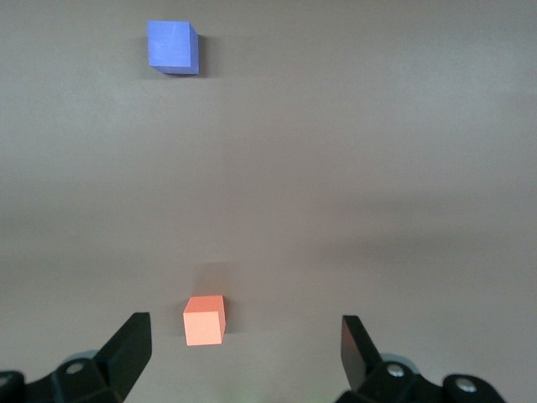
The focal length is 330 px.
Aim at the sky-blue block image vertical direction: up
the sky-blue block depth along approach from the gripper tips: 321 mm
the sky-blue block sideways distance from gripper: 124 mm to the left
